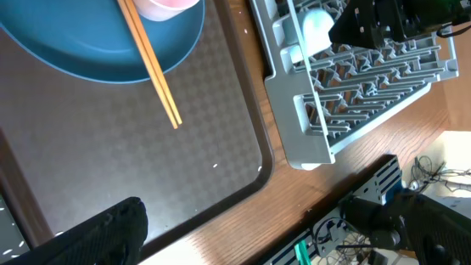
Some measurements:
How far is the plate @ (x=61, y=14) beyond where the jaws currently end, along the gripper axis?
Around 24.2 centimetres to go.
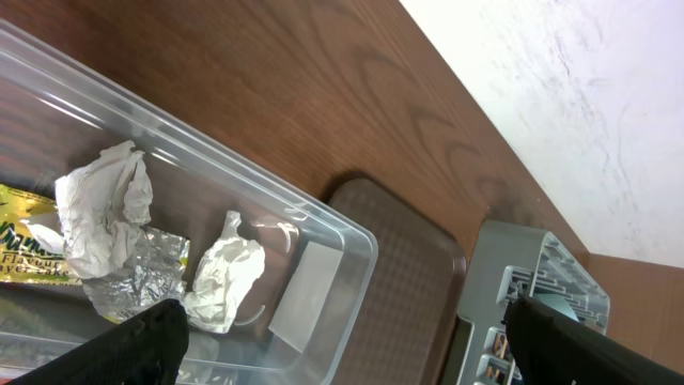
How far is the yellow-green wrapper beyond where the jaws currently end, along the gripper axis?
Around 10.2 centimetres to go.
